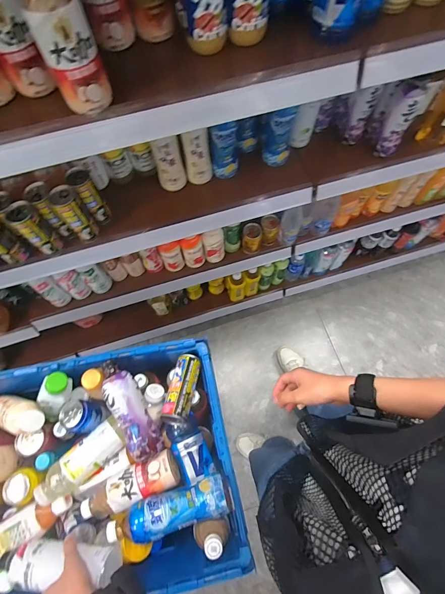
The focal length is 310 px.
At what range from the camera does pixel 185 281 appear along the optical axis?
1144 millimetres

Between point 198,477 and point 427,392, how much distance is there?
0.444 meters

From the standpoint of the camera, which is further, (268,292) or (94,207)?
(268,292)

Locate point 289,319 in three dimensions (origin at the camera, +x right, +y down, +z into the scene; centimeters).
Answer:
(30.7, 10.5, 140.6)

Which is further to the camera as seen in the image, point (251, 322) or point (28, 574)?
point (251, 322)

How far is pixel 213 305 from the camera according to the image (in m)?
1.399

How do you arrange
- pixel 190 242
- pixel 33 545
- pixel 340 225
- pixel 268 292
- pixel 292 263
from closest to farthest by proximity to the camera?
pixel 33 545
pixel 190 242
pixel 340 225
pixel 292 263
pixel 268 292

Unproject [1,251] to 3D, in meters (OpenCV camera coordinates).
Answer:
(-0.465, -0.095, 0.648)

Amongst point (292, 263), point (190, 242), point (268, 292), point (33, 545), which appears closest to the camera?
point (33, 545)

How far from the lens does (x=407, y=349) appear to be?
132.9 cm

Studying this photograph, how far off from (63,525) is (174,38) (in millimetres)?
908

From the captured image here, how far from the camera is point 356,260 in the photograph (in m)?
1.342

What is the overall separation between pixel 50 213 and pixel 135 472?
545 millimetres

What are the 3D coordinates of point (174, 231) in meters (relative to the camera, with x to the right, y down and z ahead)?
(-0.136, -0.186, 0.871)

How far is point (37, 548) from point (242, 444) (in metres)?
0.782

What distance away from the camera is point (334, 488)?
0.351 metres

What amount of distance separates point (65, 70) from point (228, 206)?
514 millimetres

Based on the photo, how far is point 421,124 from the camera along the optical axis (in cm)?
77.9

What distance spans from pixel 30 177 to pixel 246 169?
1.648 ft

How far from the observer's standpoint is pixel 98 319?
1240mm

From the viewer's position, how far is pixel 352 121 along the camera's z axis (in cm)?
74.6

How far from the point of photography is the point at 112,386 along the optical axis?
0.593 meters
